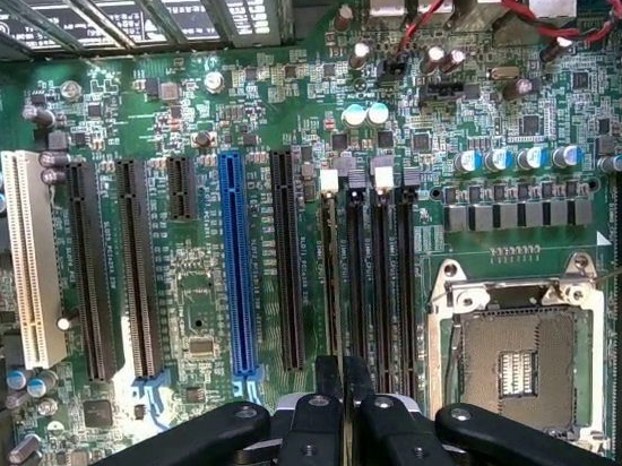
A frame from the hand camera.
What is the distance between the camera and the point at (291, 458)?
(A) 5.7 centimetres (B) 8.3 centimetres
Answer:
B
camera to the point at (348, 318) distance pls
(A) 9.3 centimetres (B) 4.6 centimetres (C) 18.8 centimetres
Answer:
C
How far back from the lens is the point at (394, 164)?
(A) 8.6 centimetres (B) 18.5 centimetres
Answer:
B
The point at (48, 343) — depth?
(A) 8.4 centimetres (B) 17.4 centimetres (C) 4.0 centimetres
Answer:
B
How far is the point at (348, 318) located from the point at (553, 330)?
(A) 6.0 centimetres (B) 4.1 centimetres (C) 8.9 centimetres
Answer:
C
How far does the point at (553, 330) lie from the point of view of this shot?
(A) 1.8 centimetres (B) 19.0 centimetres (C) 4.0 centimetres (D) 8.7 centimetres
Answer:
B
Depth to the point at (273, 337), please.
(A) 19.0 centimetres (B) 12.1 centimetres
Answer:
A
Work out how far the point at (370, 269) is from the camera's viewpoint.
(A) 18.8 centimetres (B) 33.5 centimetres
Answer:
A
